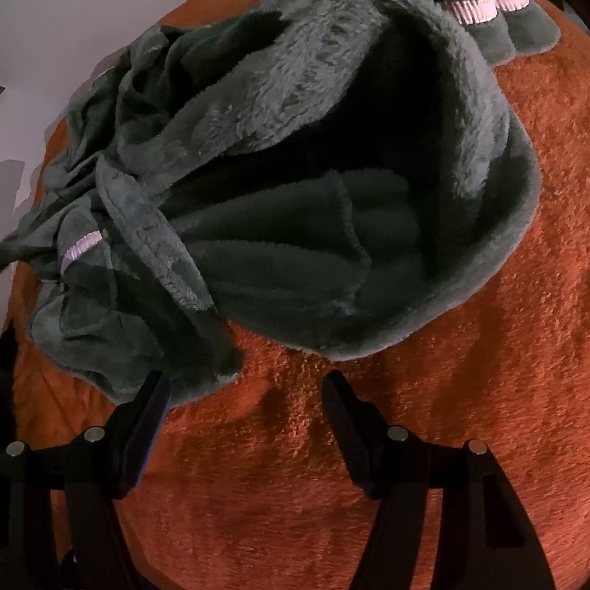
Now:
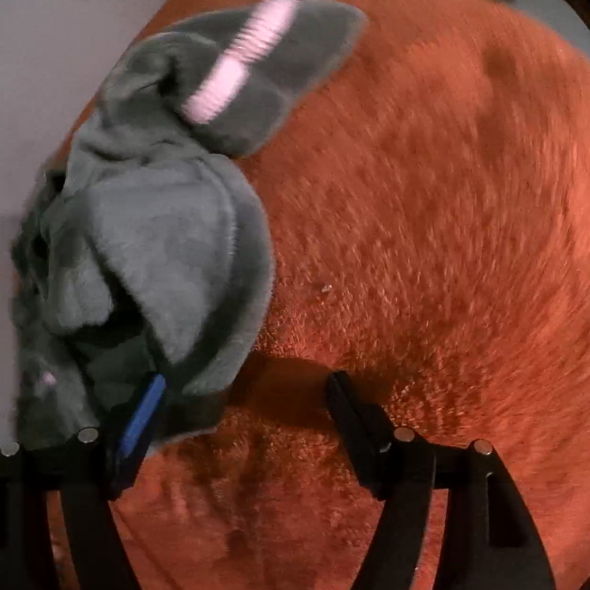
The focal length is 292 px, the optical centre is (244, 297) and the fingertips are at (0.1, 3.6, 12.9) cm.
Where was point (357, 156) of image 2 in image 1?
[565, 118]
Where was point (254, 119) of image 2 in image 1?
[496, 47]
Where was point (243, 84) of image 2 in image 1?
[491, 20]
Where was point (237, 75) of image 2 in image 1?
[494, 13]
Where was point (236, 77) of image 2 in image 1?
[493, 13]
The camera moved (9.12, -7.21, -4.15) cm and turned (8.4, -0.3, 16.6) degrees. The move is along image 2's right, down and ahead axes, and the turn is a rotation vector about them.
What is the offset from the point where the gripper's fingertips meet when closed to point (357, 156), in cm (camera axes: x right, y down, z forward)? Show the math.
Match in image 1: (565, 118)
Lens distortion: too large to triangulate
Depth: about 11.1 cm
Right of the camera: about 5.0 cm
Down from the camera: about -6.2 cm
Offset = (right, down, depth) - fingertips = (5.0, -6.2, 11.1) - (0.1, 3.6, 12.9) = (4.9, -9.8, -1.8) cm
Between the fingers? no
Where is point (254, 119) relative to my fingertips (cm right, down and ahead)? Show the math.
Match in image 1: (496, 47)
Lens distortion: too large to triangulate
Depth: about 13.7 cm
Right of the camera: about 0.5 cm
Down from the camera: about -9.6 cm
Offset = (right, down, depth) - fingertips = (0.5, -9.6, 13.7) - (0.1, 3.6, 12.9) = (0.4, -13.2, 0.8) cm
Between the fingers? no
